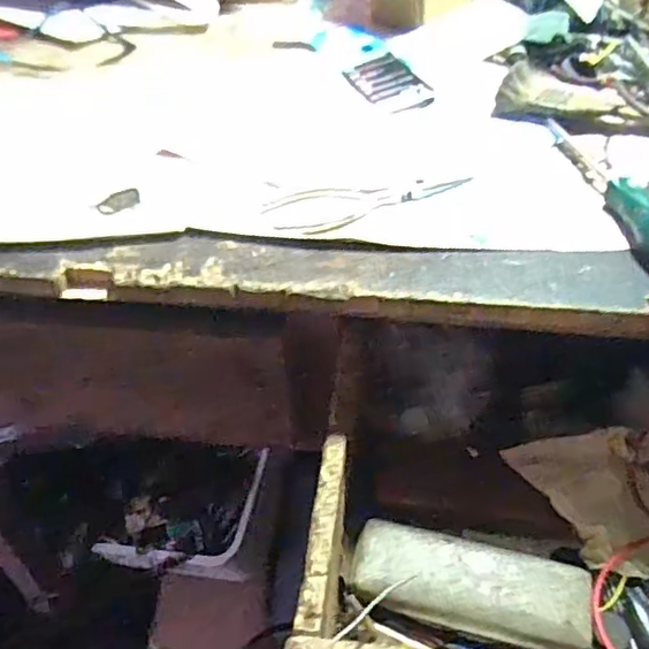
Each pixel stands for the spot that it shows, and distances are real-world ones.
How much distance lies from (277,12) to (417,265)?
0.447 metres

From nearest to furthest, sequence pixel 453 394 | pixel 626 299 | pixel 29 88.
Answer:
pixel 626 299, pixel 453 394, pixel 29 88

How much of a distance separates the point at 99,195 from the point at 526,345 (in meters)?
0.342

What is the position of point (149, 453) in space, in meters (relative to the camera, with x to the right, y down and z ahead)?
(-0.241, 0.178, 0.911)

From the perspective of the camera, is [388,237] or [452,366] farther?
[452,366]

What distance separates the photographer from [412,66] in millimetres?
606

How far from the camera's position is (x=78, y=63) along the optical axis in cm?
67.0

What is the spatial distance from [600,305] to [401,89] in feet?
0.941

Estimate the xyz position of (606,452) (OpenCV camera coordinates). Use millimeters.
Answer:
(211, 96, 496)

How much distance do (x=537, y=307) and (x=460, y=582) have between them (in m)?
0.182

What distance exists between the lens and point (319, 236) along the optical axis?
44.7 centimetres

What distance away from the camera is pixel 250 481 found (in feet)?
2.762

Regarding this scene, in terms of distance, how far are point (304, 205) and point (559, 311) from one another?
0.615 feet

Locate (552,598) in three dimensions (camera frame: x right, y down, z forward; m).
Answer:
(0.144, 0.173, 0.419)

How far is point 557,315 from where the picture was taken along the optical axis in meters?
0.394

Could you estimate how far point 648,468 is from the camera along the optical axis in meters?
0.489

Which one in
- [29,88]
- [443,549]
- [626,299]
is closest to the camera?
[626,299]

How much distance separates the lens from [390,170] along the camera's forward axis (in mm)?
495

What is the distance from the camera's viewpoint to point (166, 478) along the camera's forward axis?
2.982 feet

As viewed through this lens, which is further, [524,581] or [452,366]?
[452,366]

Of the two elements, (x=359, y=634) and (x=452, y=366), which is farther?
(x=452, y=366)

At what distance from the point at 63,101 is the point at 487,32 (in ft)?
1.335

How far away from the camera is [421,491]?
49.4 centimetres
